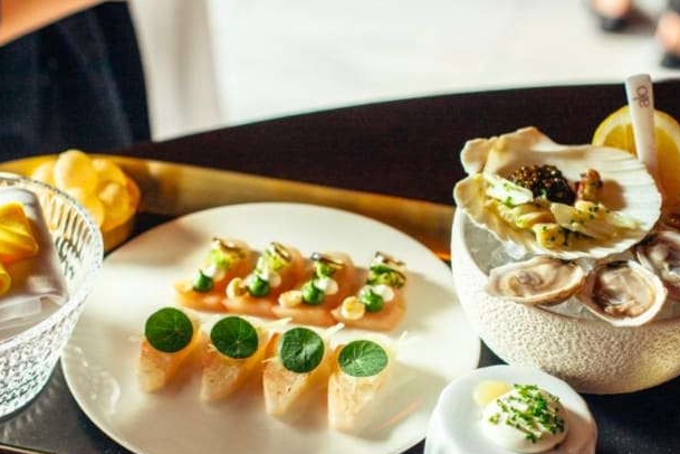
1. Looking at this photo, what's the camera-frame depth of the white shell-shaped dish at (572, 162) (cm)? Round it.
91 centimeters or so.
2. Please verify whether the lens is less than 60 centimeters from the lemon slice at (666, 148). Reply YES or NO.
NO.
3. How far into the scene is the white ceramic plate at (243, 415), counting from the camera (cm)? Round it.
I'd say 88 centimeters.
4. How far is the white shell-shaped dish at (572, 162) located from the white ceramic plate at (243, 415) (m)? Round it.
They're about 0.25 meters apart.
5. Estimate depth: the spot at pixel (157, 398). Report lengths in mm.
About 895 millimeters.
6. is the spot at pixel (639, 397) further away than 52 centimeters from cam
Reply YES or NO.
YES.
